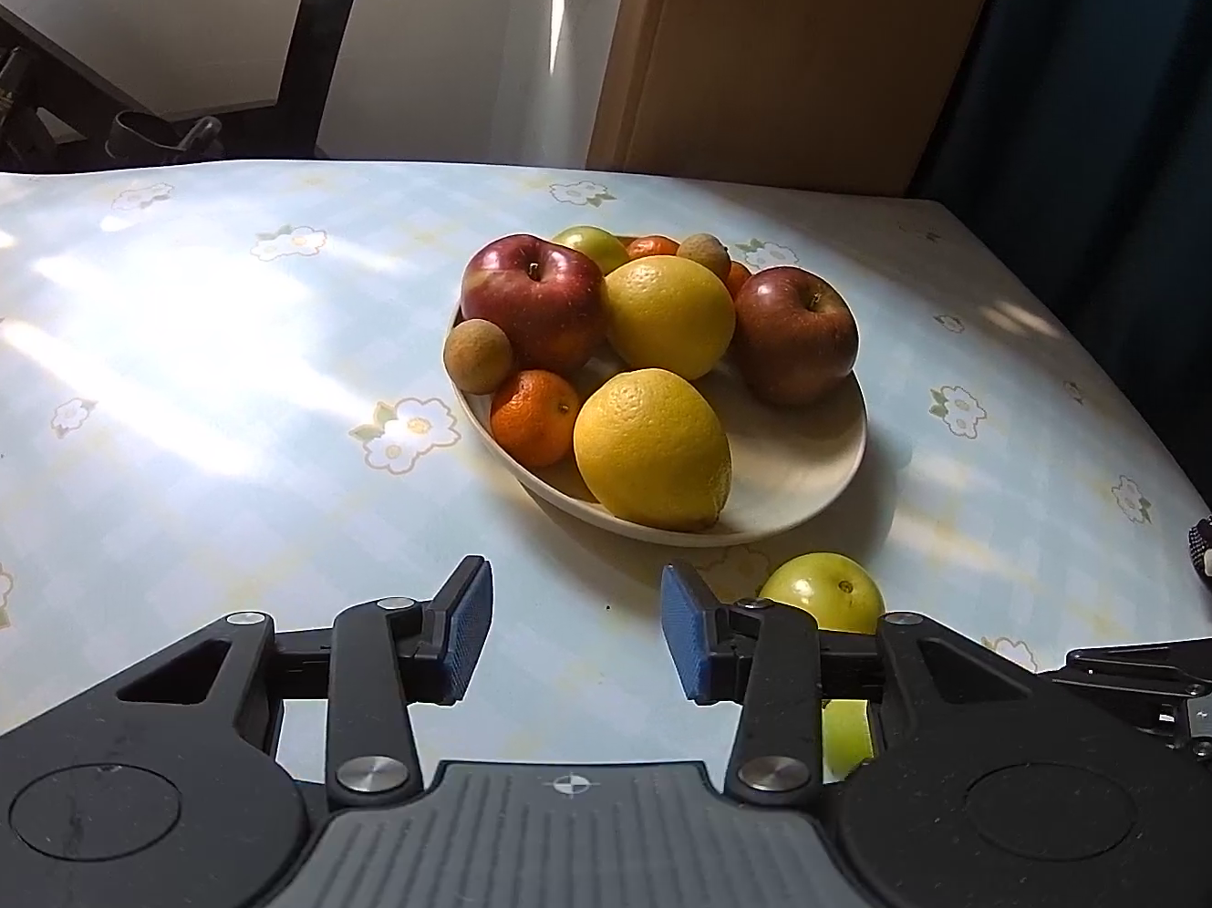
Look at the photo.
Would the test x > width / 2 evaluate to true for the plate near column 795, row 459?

yes

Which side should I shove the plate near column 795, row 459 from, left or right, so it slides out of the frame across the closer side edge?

left

